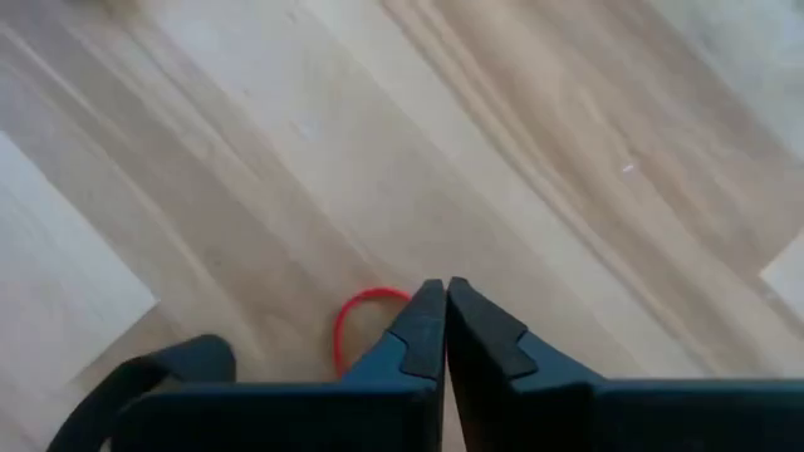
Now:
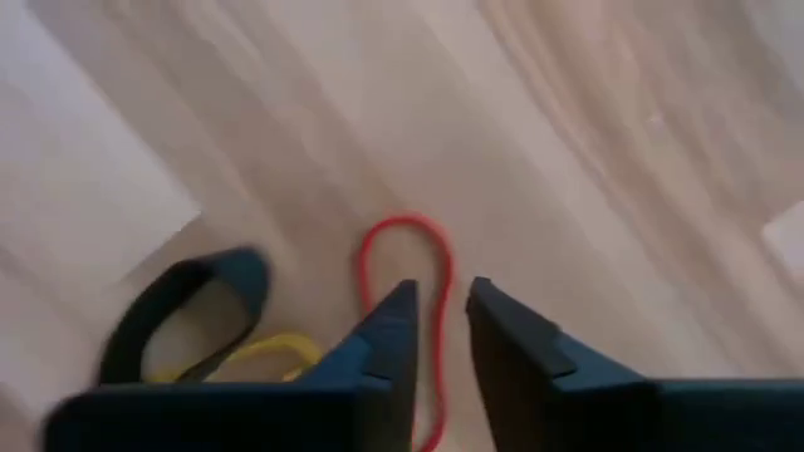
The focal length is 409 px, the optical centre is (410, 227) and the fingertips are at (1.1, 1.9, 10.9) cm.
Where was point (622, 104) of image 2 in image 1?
[594, 157]
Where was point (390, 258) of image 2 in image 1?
[364, 333]
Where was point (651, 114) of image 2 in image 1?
[624, 164]
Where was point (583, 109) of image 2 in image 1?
[555, 165]
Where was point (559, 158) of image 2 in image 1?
[536, 216]
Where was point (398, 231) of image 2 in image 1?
[372, 305]
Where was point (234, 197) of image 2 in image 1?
[195, 283]
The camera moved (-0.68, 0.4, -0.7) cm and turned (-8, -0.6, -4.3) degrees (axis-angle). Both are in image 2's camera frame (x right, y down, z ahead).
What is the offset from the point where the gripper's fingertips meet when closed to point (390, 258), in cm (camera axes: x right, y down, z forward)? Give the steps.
Match in image 1: (364, 333)
Lens distortion: small
With the camera's turn undone = (364, 333) rotated by (8, 0.6, 4.3) degrees = (364, 270)
Shift in x = 364 − 390 = -26 px
Pixels from centre = 364 − 410 = -46 px
Depth = (focal length × move right − pixels from centre × move ahead) ÷ shift = (409 × (-0.68) − (-46) × (-0.7)) ÷ (-26) = (-278.12 − 32.2) ÷ (-26) = -310.32 ÷ (-26) = 11.9 cm
Right of the camera = (x − centre x) × depth ÷ focal length = (390 − 410) × 11.9 ÷ 409 = -0.6 cm
Down from the camera = (y − centre y) × depth ÷ focal length = (258 − 227) × 11.9 ÷ 409 = 0.9 cm
Offset = (right, down, depth) − fingertips = (-0.6, 0.9, 11.9) − (1.1, 1.9, 10.9) = (-1.7, -1.0, 1.0) cm
Between the fingers? maybe
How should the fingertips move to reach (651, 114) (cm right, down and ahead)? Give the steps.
Match in image 1: (624, 164)
Lens distortion: small
With the camera's turn undone = (624, 164) rotated by (8, 0.6, 4.3) degrees = (642, 121)
Shift in x = 642 − 651 = -9 px, too small to triangulate
Depth by eye ≈ 12.2 cm
Right of the camera = (x − centre x) × depth ÷ focal length = (651 − 410) × 12.2 ÷ 409 = 7.2 cm
Down from the camera = (y − centre y) × depth ÷ focal length = (114 − 227) × 12.2 ÷ 409 = -3.4 cm
Offset = (right, down, depth) − fingertips = (7.2, -3.4, 12.2) − (1.1, 1.9, 10.9) = (6.1, -5.3, 1.3) cm
Between the fingers? no
